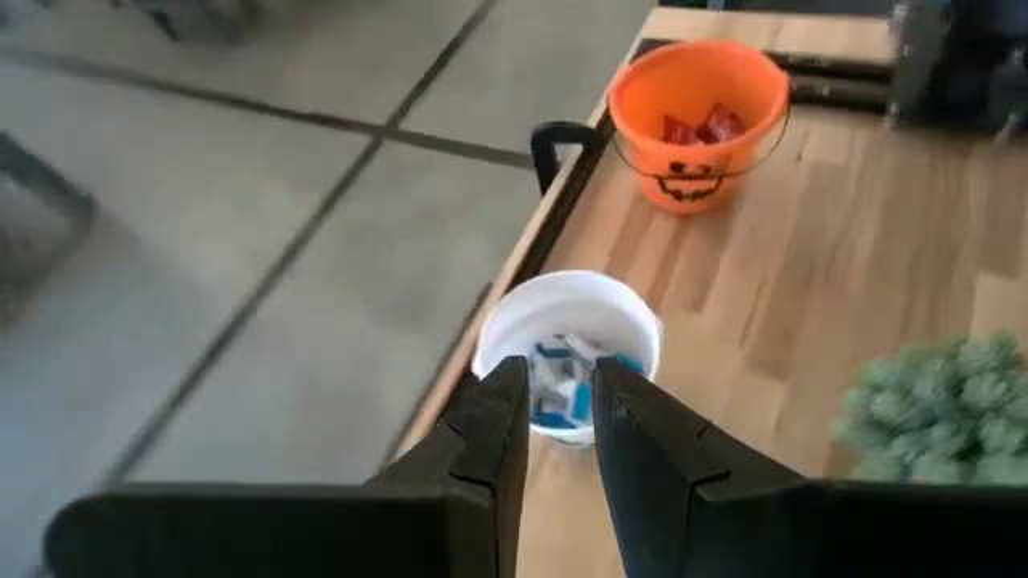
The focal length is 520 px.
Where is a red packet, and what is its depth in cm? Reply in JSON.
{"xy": [680, 130], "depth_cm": 61.5}
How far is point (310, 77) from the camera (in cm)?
262.0
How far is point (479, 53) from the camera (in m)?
2.411
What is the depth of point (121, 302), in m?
2.039
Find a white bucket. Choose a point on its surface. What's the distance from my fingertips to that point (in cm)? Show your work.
Where the fingertips would meet: at (565, 384), depth ~ 11.0 cm
White bucket: at (572, 302), depth ~ 48.4 cm
Forward = object depth - fingertip depth = 48.4 - 11.0 = 37.4 cm
Right of the fingertips ~ 4.1 cm
Down from the fingertips ~ -1.0 cm
Distance = sqrt(forward**2 + right**2 + down**2) = sqrt(37.4**2 + 4.1**2 + (-1.0)**2) = 37.6 cm
